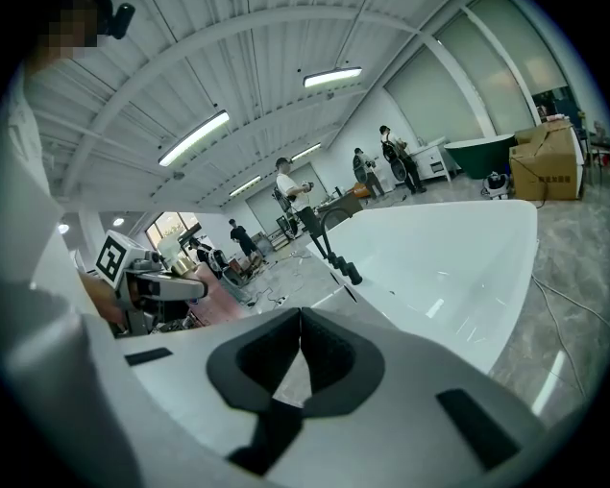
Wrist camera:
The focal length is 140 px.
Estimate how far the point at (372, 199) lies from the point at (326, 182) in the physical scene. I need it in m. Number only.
1.79
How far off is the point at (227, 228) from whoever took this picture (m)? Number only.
4.82
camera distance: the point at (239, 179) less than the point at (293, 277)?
No.
